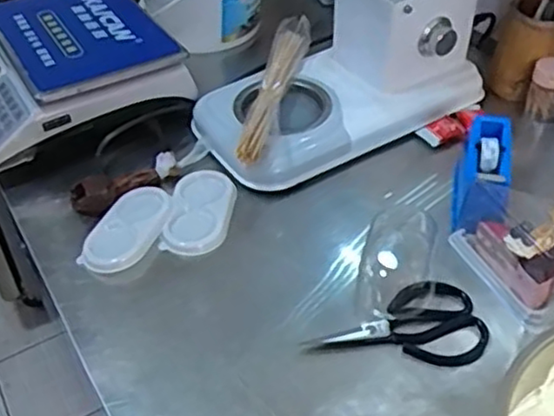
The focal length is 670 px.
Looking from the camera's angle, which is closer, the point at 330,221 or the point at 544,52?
the point at 330,221

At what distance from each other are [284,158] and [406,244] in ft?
0.645

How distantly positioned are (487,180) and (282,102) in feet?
1.020

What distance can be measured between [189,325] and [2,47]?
547 mm

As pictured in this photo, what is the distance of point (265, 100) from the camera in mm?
906

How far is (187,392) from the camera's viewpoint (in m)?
0.683

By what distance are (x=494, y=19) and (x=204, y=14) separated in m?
0.464

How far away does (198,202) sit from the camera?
0.864 meters

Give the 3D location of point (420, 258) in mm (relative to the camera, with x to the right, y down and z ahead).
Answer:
(161, 56, 775)

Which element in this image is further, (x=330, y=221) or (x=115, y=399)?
(x=330, y=221)

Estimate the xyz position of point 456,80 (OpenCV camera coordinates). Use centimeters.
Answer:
(25.9, -18.6, 99.6)

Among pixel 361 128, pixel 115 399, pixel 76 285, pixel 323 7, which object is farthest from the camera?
pixel 323 7

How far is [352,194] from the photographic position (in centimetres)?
93.4

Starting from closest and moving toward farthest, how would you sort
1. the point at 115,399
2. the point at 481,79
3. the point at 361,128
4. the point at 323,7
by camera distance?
the point at 115,399 < the point at 361,128 < the point at 481,79 < the point at 323,7

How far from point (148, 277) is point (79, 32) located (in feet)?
1.396

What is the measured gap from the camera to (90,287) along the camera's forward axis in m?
0.775

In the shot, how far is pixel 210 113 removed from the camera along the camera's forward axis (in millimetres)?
978

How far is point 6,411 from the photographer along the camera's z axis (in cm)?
147.7

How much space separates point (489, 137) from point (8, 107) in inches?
25.05

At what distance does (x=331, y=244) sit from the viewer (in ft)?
2.675

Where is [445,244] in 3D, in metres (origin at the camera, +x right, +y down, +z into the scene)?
(0.193, 0.041, 0.791)

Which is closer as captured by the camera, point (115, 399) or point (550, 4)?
point (115, 399)

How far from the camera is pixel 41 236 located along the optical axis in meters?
0.833
